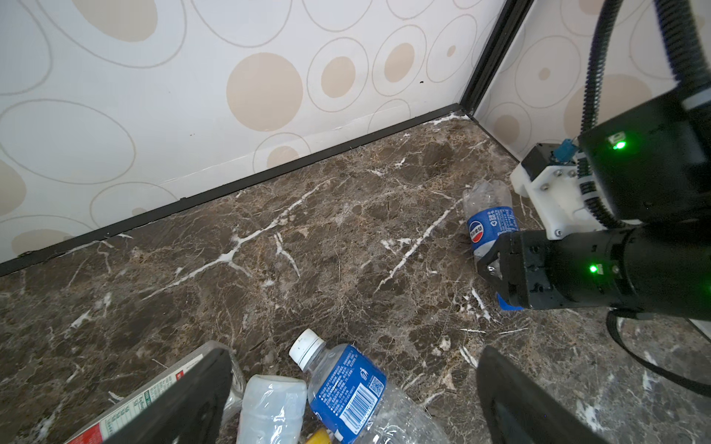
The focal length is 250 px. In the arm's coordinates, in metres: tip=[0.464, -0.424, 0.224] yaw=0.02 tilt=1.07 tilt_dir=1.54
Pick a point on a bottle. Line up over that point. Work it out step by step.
Bottle: at (275, 395)
Spot straight below the gripper: (337, 384)
Offset right in the picture ≈ -0.053 m
Offset up in the picture ≈ -0.007 m
Picture right, in the arm's axes = (cos(yaw), sin(yaw)) = (cos(0.02), sin(0.02)) = (1.000, 0.020)
Picture up, in the arm's axes = (-sin(yaw), cos(yaw)) = (-0.020, 1.000)
Move = offset right · picture right + offset up · picture up = -0.053 · (1.000, 0.020) + (-0.007) · (-0.020, 1.000) = (-0.053, -0.008) m
Target = tip + move = (0.464, -0.424) + (-0.053, -0.008) = (0.411, -0.432) m
Distance to move = √((-0.053)² + (-0.008)²) = 0.054 m
Lined up before moving (within 0.02 m)? 0.054 ≥ 0.02, so no
